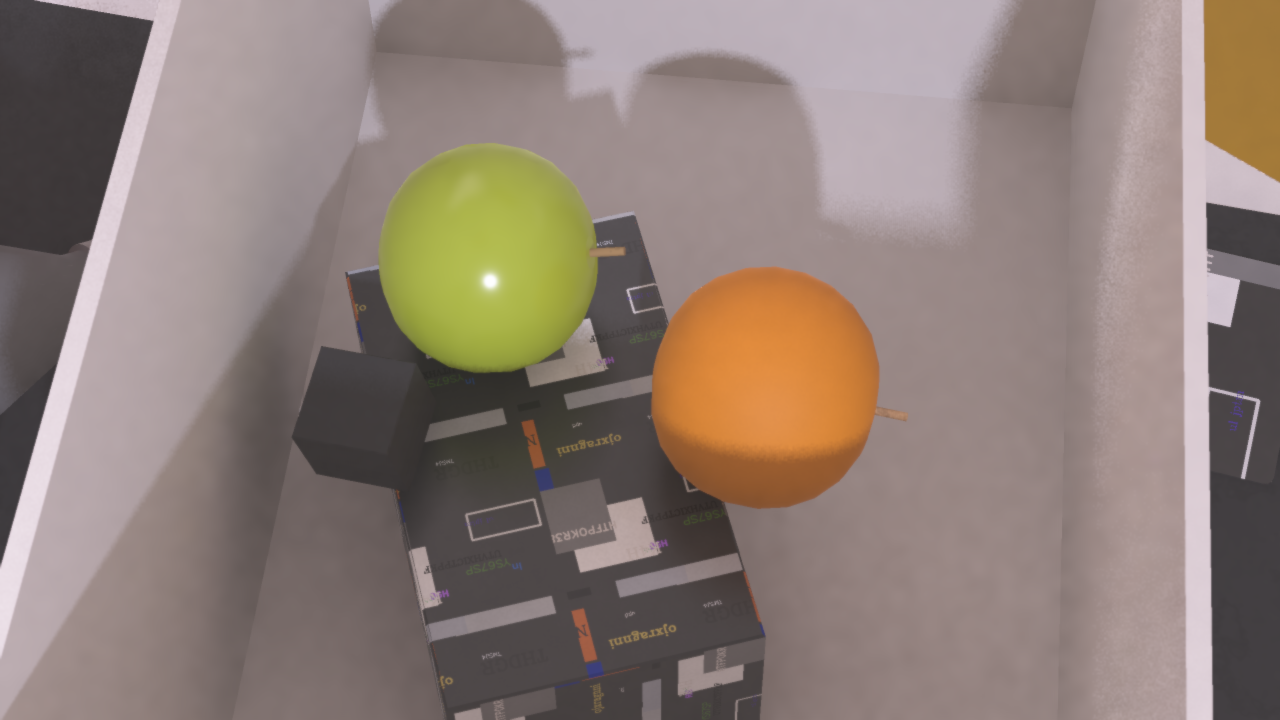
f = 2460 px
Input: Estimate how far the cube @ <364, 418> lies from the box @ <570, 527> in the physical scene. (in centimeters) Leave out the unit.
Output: 6.7
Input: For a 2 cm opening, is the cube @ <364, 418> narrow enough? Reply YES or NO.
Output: NO.
